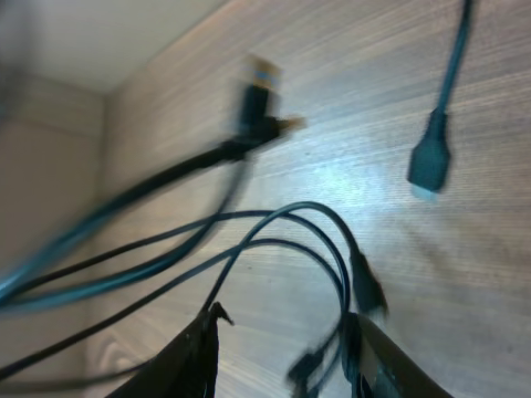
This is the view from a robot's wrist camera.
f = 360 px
Prompt: Looking down the gripper's axis, how far ahead of the tips is the connector at pixel x=429, y=164? Answer in centimeters.
Response: 21.0 cm

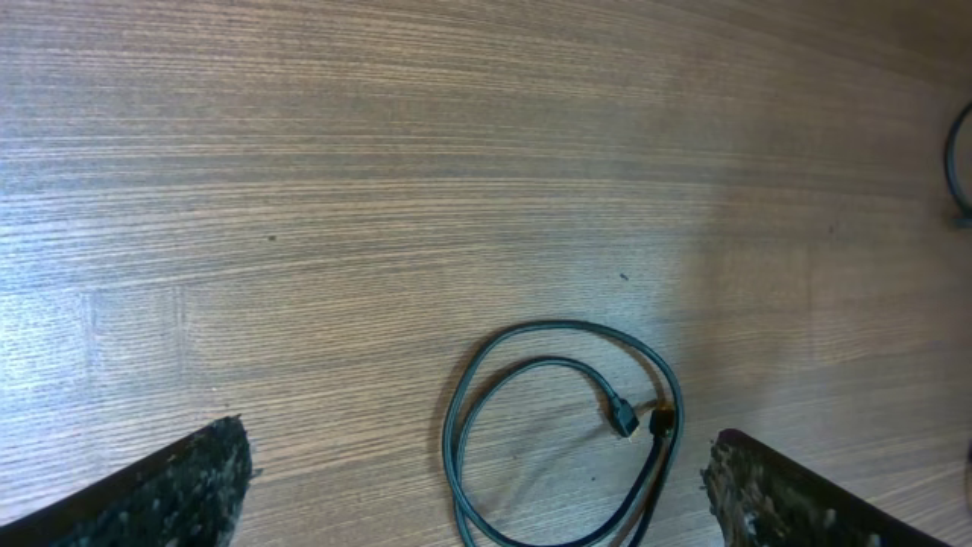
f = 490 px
Prompt: Looking down the gripper's axis, how far ahead of the tips is the connector at pixel x=623, y=411? Answer in centimeters.
Response: 18.0 cm

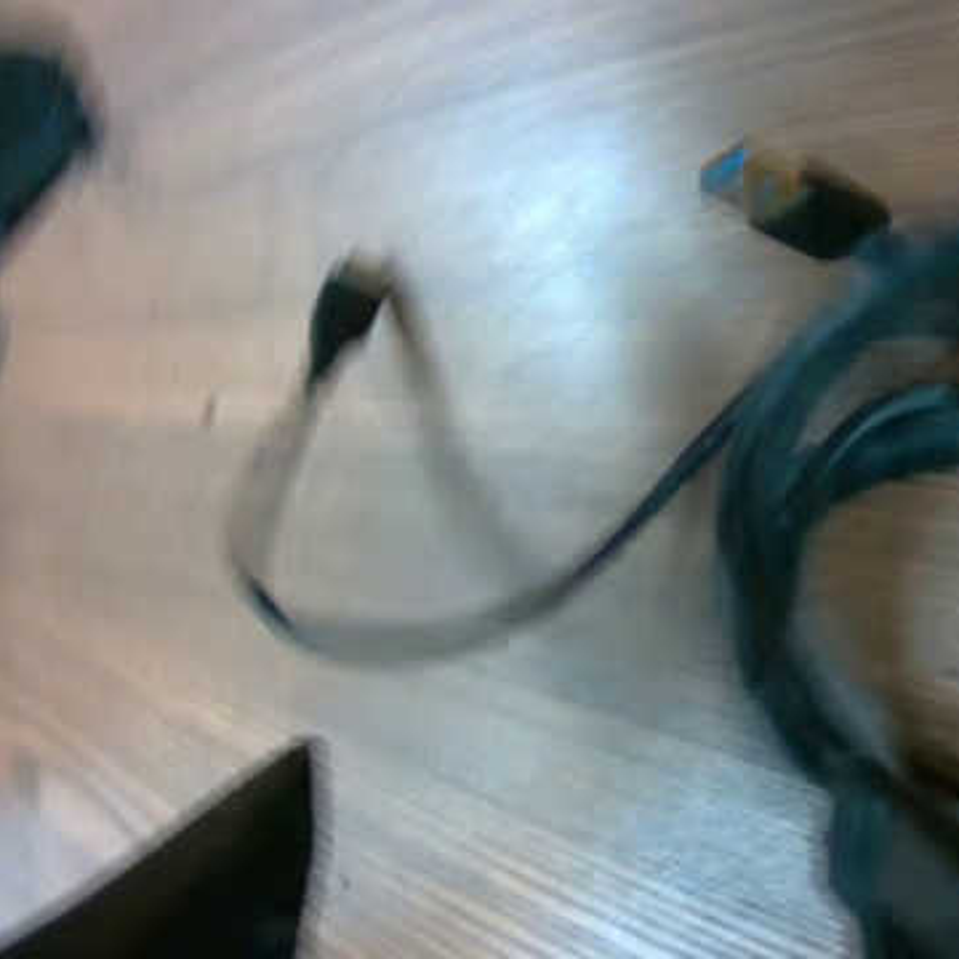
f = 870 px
Prompt: Looking down the gripper's axis, how far ahead of the tips is the connector at pixel x=803, y=203? Answer in centimeters.
Response: 13.9 cm

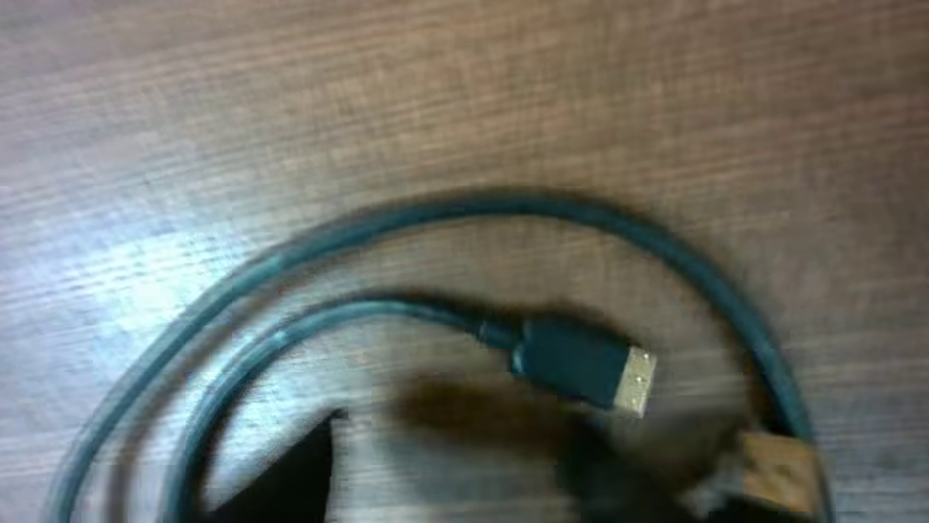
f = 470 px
Prompt: Looking down the gripper's axis, how far ahead of the tips is the connector at pixel x=585, y=363? Answer in centimeters.
Response: 0.7 cm

